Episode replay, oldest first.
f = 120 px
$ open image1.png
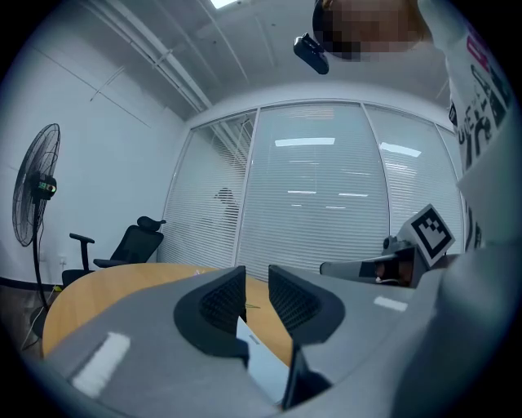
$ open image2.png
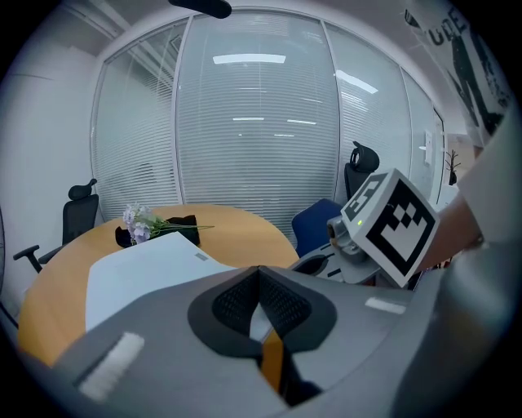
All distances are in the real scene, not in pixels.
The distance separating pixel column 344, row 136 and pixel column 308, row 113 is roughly 12.2 inches.
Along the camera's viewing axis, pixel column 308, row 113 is 25.6 inches out.
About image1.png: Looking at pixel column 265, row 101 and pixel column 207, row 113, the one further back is pixel column 207, row 113.
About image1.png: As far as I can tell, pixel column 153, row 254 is 47.1 inches from the camera.
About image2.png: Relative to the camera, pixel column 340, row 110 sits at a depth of 24.9 inches.
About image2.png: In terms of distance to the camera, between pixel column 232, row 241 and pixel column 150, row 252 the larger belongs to pixel column 232, row 241.
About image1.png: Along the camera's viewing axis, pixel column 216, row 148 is 49.9 inches out.
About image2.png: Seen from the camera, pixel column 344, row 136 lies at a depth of 27.4 inches.
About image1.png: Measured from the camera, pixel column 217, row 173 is 46.0 inches away.
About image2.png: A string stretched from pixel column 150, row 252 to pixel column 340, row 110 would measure 47.4 inches.
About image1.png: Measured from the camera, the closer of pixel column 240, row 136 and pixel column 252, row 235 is pixel column 252, row 235.
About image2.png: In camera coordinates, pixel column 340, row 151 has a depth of 28.6 inches.
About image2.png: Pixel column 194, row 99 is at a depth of 22.8 inches.
